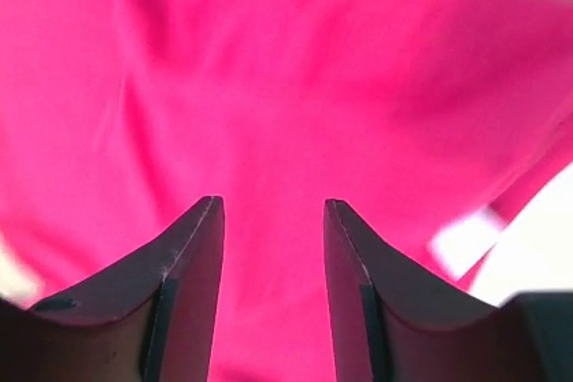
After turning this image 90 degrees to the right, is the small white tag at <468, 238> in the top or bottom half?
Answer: Bottom.
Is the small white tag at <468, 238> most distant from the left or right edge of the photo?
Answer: Left.
